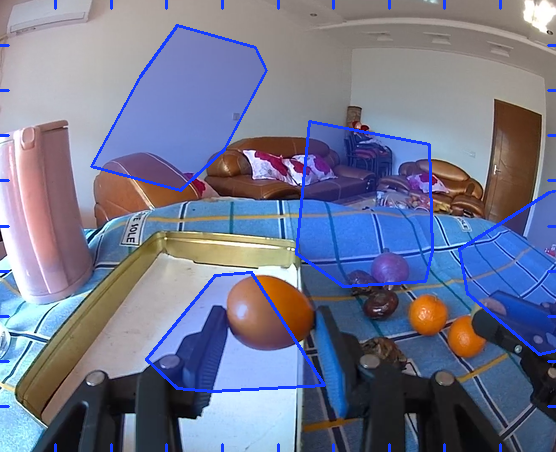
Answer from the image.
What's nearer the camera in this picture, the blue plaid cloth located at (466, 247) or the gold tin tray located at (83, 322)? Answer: The gold tin tray
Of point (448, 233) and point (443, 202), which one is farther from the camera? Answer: Point (443, 202)
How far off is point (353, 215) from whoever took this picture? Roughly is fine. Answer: 16 inches
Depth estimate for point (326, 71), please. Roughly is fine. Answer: 140 inches
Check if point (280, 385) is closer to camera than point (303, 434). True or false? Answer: False
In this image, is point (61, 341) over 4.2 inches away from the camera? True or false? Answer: True
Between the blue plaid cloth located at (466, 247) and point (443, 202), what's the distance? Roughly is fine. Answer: 112 inches
